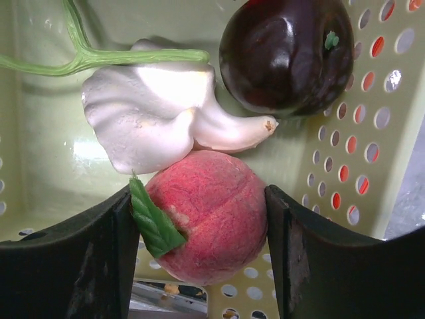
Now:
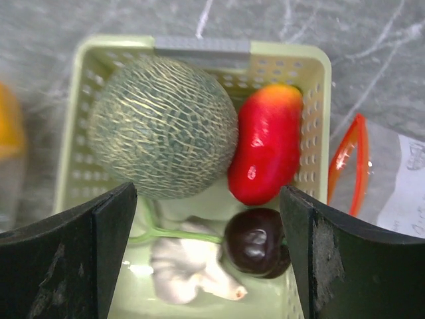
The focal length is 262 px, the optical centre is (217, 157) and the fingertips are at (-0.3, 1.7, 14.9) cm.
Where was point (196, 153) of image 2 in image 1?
out of view
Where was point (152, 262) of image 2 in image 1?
[92, 109]
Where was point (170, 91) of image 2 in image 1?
out of view
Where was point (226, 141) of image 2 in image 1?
out of view
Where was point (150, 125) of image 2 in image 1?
out of view
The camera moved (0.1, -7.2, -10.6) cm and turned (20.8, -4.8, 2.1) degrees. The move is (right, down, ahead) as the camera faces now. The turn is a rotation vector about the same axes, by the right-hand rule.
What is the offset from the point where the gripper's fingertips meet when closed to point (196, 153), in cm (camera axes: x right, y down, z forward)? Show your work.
Match in image 1: out of view, so can't triangulate
Depth ≈ 18.6 cm
Right of the camera = (x - centre x) × depth / focal length = (196 - 217) × 18.6 / 262 = -1.5 cm
Down from the camera = (y - centre y) × depth / focal length = (153 - 157) × 18.6 / 262 = -0.3 cm
Offset = (right, down, depth) - fingertips = (-1.5, -0.3, 18.6) - (-0.3, 1.7, 14.9) = (-1.2, -2.0, 3.7) cm
Between the fingers? no
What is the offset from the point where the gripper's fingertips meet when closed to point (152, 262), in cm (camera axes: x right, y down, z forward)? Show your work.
Match in image 1: (92, 109)
Lens distortion: small
With the camera's turn undone = (92, 109) rotated by (-20.8, 4.8, -2.1) degrees = (118, 209)
Shift in y = 209 - 262 = -53 px
Pixels from centre = 209 - 157 = 52 px
Depth = (focal length × move down - pixels from centre × move ahead) / shift = (262 × (-7.2) - 52 × (-10.6)) / (-53) = (-1886.4 - (-551.2)) / (-53) = -1335.2 / (-53) = 25.2 cm
Right of the camera = (x - centre x) × depth / focal length = (152 - 217) × 25.2 / 262 = -6.3 cm
Down from the camera = (y - centre y) × depth / focal length = (262 - 157) × 25.2 / 262 = 10.1 cm
Offset = (right, down, depth) - fingertips = (-6.3, 10.1, 25.2) - (-0.3, 1.7, 14.9) = (-6.0, 8.4, 10.3) cm
Between the fingers? no
